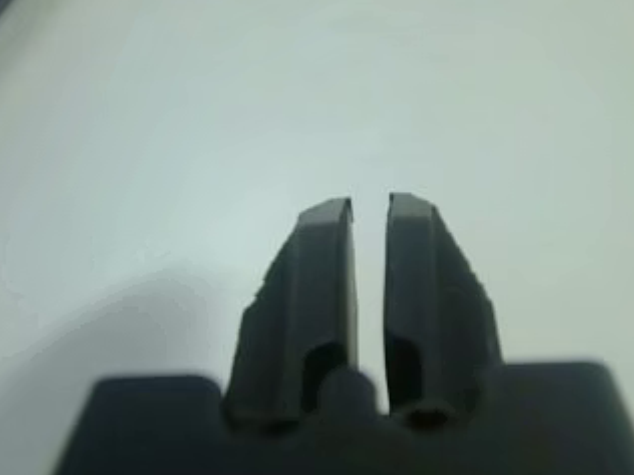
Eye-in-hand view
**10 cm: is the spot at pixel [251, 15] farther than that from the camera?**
yes

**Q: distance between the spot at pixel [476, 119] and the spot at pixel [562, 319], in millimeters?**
79 mm

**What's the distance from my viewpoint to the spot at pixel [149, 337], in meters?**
0.130 m

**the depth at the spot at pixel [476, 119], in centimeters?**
20.4 cm

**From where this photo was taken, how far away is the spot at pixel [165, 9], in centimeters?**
14.4 cm

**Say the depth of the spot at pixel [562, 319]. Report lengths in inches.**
8.3 in

